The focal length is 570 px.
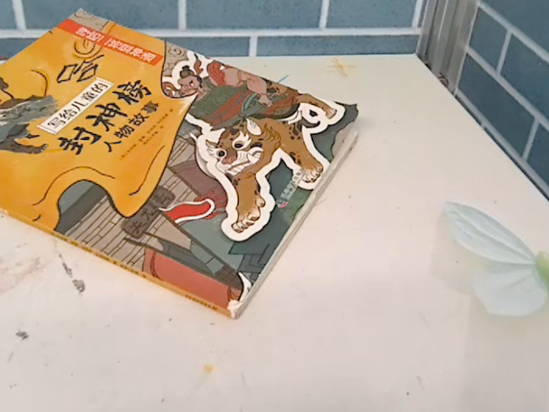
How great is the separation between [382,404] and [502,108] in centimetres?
33.2

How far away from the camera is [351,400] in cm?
24.6

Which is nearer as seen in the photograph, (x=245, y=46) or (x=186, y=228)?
(x=186, y=228)

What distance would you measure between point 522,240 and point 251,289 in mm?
168

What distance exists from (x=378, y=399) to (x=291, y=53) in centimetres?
32.6

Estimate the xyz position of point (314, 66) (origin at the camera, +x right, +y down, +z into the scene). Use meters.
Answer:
(0.036, -0.114, 0.492)

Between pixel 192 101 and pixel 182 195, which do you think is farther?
pixel 192 101

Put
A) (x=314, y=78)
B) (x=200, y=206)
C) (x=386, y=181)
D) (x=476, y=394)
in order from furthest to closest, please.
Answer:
(x=314, y=78) > (x=386, y=181) > (x=200, y=206) > (x=476, y=394)

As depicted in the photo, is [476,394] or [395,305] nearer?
[476,394]

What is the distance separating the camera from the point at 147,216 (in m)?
0.307

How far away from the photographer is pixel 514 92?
0.475 meters

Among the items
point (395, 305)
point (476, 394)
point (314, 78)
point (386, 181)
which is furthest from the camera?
point (314, 78)

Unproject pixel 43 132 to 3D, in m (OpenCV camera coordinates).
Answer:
(-0.141, -0.043, 0.353)

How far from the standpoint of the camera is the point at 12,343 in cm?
25.2

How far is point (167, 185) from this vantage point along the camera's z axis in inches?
12.76

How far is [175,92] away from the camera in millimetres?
389

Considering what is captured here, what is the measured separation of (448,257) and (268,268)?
0.102 metres

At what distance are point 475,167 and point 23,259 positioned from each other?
0.283 metres

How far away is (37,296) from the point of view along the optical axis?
272 millimetres

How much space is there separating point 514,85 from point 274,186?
0.861 ft

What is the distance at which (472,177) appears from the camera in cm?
37.8

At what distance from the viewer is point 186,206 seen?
314 millimetres

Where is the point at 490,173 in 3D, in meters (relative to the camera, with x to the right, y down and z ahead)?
(0.147, -0.021, 0.386)
